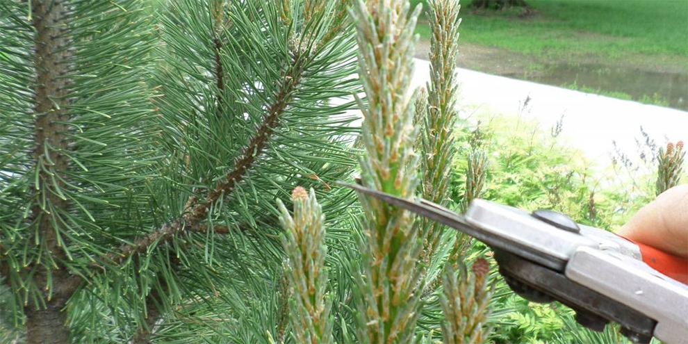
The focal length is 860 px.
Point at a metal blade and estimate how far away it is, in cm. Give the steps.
Position in the image: (427, 212)
Edges: (338, 181), (501, 245)
Apparent size = sqrt((501 - 338)^2 + (245 - 181)^2) = 175 px
Real size: about 5.4 cm
Distance = focal length * real size / apparent size = 860 * 5.4 / 175 = 26.5 cm
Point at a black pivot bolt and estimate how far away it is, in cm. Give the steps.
Position in the image: (557, 219)
Edges: (534, 211), (579, 228)
Apparent size = sqrt((579 - 534)^2 + (228 - 211)^2) = 48 px
Real size: about 1.7 cm
Distance = focal length * real size / apparent size = 860 * 1.7 / 48 = 30.5 cm
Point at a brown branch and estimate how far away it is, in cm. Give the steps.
Position in the image: (229, 178)
Edges: (119, 262), (302, 60)
Apparent size = sqrt((302 - 119)^2 + (262 - 60)^2) = 273 px
Real size: about 13.6 cm
Distance = focal length * real size / apparent size = 860 * 13.6 / 273 = 42.8 cm
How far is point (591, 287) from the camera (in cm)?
28.6
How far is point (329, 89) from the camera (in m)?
0.42
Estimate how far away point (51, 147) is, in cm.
40.5
